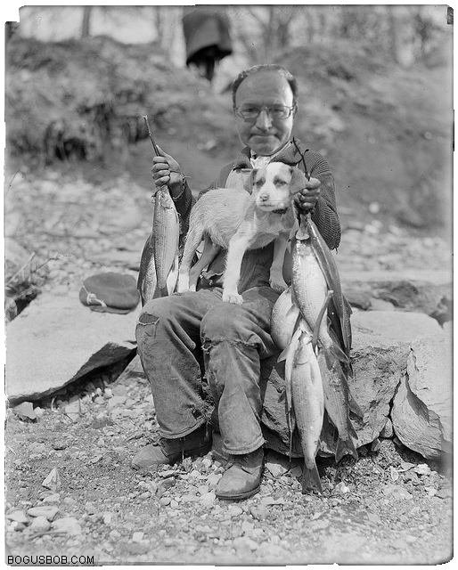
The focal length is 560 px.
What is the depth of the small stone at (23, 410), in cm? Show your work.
Endpoints: (14, 411), (35, 411)
Physical span ≈ 13.7 cm
Apparent span = 35 − 14 = 21 px
Distance = focal length × physical span / apparent span = 560 × 13.7 / 21 = 365.3 cm
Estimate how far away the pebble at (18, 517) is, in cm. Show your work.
Endpoints: (6, 515), (28, 519)
Physical span ≈ 10.6 cm
Apparent span = √((28 − 6)² + (519 − 515)²) = 22 px
Distance = focal length × physical span / apparent span = 560 × 10.6 / 22 = 269.8 cm
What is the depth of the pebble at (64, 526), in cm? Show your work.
Endpoints: (52, 526), (81, 526)
Physical span ≈ 13.3 cm
Apparent span = 81 − 52 = 29 px
Distance = focal length × physical span / apparent span = 560 × 13.3 / 29 = 256.8 cm
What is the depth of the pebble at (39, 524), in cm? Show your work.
Endpoints: (29, 526), (50, 526)
Physical span ≈ 9.6 cm
Apparent span = 50 − 29 = 21 px
Distance = focal length × physical span / apparent span = 560 × 9.6 / 21 = 256.0 cm
